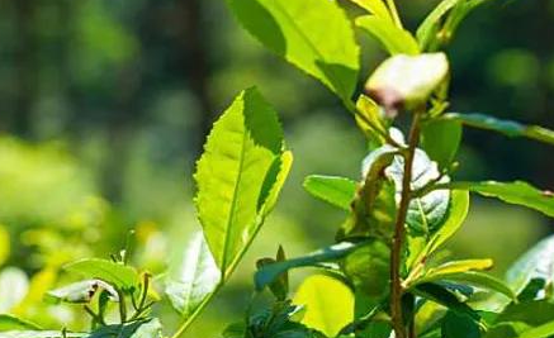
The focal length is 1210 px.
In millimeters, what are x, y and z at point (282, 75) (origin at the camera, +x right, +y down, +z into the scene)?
(86, -1600, 20626)

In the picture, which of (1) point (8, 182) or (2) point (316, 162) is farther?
(2) point (316, 162)

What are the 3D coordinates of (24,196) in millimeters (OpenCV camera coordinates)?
(-1213, 134, 5771)

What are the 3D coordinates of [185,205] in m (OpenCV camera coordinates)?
(-0.99, 0.40, 13.14)

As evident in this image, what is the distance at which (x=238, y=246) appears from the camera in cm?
60

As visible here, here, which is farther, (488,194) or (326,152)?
(326,152)

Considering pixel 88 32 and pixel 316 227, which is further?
pixel 88 32

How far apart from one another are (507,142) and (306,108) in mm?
3359

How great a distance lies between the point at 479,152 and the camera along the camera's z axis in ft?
61.5

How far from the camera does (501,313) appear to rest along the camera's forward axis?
58 cm

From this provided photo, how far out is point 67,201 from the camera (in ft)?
19.0

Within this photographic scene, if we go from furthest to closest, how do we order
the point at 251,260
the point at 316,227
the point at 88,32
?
the point at 88,32 > the point at 316,227 > the point at 251,260

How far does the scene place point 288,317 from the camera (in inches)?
23.1

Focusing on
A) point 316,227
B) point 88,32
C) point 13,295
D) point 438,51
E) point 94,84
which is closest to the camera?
point 438,51

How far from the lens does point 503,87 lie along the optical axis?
1885 centimetres

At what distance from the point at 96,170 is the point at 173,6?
3800 mm

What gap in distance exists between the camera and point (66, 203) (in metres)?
5.73

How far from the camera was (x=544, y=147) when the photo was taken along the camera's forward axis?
1119 centimetres

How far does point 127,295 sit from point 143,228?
653 mm

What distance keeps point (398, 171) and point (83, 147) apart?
19823 mm

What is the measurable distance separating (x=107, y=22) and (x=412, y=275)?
19365 millimetres

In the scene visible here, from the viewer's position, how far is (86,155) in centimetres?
1993

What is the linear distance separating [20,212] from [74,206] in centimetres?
404
